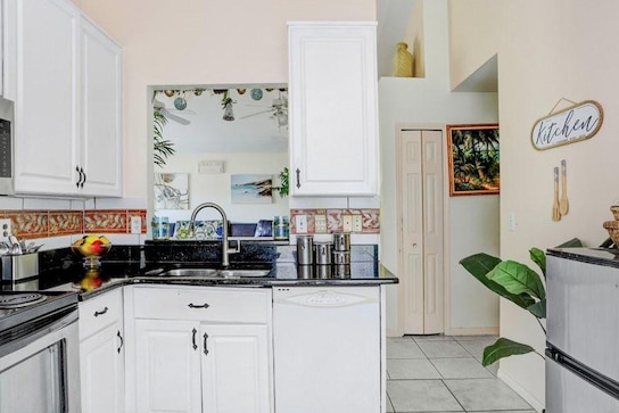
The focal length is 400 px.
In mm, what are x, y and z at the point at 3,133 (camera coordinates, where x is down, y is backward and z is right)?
(-303, -1674, -1271)

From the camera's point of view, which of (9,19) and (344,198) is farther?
(344,198)

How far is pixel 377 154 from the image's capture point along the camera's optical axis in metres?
2.38

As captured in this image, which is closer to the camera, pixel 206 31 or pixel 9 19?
pixel 9 19

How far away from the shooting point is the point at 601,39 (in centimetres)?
186

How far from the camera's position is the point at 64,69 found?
2.08 metres

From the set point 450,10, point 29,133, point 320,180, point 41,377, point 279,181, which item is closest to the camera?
point 41,377

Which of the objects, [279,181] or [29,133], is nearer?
[29,133]

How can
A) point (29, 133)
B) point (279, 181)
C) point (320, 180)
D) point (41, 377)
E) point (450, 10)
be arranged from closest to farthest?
point (41, 377)
point (29, 133)
point (320, 180)
point (450, 10)
point (279, 181)

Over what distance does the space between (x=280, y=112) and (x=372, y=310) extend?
2.40m

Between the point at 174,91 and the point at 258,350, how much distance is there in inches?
75.8

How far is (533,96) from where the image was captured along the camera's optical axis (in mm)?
2433

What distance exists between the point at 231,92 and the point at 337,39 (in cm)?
190

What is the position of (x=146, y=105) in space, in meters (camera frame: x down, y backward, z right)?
(-0.69, -2.73, -1.11)

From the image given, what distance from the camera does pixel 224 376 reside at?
2112 mm

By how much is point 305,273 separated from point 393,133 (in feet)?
7.06

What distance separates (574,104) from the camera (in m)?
2.06

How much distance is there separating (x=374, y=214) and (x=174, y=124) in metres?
3.78

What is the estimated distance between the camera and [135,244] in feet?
8.96

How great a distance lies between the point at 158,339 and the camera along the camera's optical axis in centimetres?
215

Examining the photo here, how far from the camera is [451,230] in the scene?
12.8 ft

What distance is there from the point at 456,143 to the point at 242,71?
7.36ft

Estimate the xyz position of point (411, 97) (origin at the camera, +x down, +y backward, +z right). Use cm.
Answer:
(-108, -390, 101)
